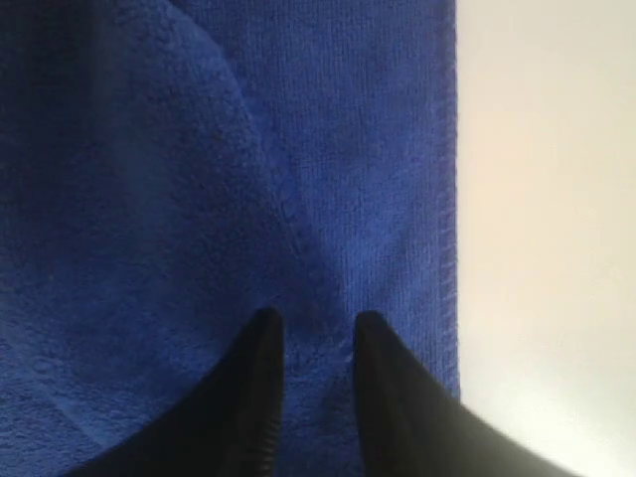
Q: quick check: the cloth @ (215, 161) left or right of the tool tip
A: The answer is left.
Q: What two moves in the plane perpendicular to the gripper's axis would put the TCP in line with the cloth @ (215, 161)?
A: You'd move 2.4 cm to the left and 4.4 cm up.
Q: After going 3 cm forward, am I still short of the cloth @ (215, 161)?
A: No.
